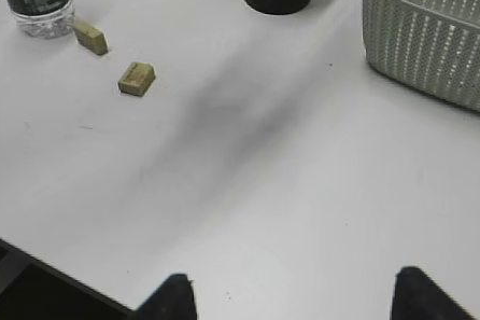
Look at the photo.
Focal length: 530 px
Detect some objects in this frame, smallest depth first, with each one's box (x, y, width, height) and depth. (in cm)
small wooden block: [118, 62, 38, 35], 48.3 cm
small wooden block: [74, 19, 35, 37], 50.6 cm

